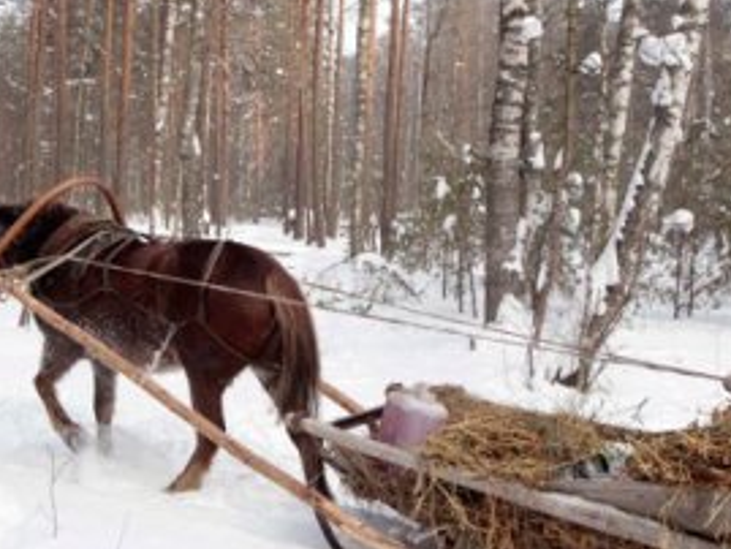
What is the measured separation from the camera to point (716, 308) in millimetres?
17128

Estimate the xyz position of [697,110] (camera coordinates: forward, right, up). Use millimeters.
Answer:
(25147, 9311, 4618)

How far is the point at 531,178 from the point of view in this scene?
11.6m

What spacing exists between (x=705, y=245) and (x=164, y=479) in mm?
14394

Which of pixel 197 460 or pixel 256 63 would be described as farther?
pixel 256 63

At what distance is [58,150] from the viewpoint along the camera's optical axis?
1740cm

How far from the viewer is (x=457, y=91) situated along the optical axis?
1380 inches

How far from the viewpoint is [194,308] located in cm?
502

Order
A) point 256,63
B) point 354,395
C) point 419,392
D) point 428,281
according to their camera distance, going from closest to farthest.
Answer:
point 419,392
point 354,395
point 428,281
point 256,63

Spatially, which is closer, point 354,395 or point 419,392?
point 419,392

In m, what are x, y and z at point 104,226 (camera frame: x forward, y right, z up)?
(5.77, -1.67, 0.30)

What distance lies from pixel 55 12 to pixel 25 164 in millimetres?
5083

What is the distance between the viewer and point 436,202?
44.5ft

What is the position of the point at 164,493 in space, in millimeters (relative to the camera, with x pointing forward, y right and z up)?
(4928, -1099, -1195)

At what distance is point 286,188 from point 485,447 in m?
28.8

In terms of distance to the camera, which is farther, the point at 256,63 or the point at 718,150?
the point at 256,63

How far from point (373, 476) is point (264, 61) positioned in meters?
31.1

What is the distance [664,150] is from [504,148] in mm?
1672

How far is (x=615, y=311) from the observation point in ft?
24.1

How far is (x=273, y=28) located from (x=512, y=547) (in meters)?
31.0

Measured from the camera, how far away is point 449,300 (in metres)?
13.9

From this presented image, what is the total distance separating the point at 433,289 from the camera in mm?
15205

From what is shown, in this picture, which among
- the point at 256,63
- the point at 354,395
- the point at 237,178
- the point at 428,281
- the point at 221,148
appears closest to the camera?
the point at 354,395
